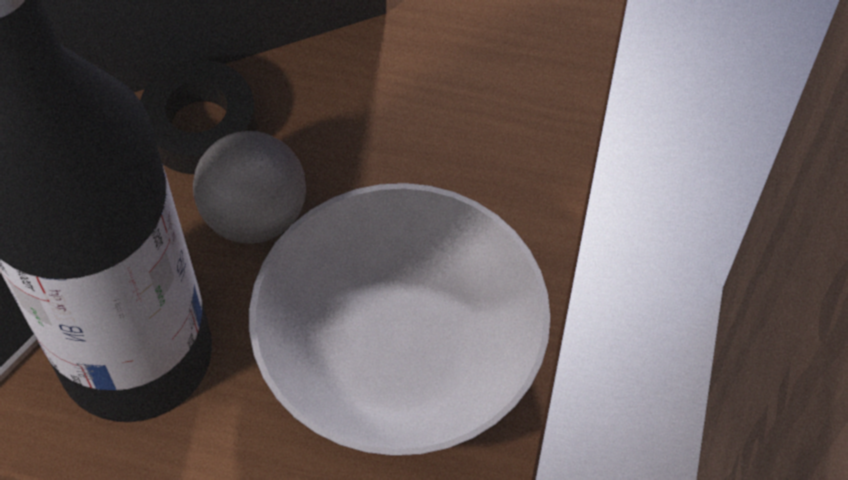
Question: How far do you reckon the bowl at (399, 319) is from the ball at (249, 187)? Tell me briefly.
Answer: roughly 3.9 in

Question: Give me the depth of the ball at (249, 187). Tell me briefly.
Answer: 27.8 in or so.

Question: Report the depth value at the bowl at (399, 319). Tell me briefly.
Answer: 28.6 in.

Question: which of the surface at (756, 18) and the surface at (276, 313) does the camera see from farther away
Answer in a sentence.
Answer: That's the surface at (756, 18).

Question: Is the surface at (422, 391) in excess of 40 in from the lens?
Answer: no

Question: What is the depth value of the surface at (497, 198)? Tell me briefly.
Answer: Estimated at 30.1 in.

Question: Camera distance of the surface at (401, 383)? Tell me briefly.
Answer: Depth: 28.0 in.

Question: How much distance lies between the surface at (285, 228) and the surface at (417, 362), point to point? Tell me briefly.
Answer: Best guess: 3.7 in.

